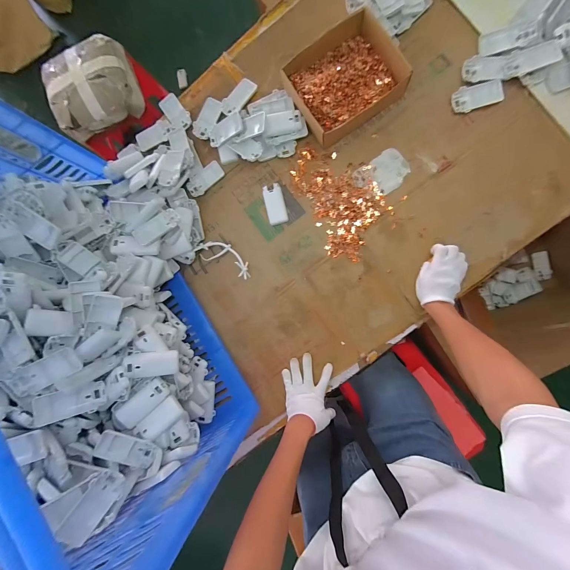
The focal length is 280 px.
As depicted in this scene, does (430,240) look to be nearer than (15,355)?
No

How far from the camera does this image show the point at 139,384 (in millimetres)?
517

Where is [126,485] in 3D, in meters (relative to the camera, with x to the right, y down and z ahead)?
(-0.262, 0.332, 0.460)

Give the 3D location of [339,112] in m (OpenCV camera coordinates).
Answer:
(0.116, -0.367, 0.590)

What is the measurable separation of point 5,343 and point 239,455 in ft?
1.695

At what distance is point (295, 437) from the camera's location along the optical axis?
50.3 centimetres

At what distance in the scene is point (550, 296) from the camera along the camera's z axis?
0.848m

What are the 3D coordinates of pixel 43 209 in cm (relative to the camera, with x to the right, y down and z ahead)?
(-43.0, -13.4, 49.5)

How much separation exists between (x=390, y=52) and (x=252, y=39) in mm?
322

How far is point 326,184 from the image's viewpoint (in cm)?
62.3

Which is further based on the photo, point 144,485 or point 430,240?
point 430,240

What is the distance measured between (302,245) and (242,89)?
0.383 metres

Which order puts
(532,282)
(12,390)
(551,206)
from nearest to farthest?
1. (12,390)
2. (551,206)
3. (532,282)

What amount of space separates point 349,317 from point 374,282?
94 millimetres

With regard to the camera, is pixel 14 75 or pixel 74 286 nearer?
pixel 74 286

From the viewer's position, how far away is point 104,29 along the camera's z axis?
153.4 cm

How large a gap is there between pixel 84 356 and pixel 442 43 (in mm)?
934

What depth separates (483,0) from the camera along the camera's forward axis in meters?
0.569

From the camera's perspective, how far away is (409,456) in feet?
1.651

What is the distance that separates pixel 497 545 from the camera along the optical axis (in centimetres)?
23.1

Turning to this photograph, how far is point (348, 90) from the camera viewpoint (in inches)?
22.73

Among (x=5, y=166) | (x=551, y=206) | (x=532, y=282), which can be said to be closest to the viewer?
(x=5, y=166)

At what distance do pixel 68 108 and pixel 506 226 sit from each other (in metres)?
1.311
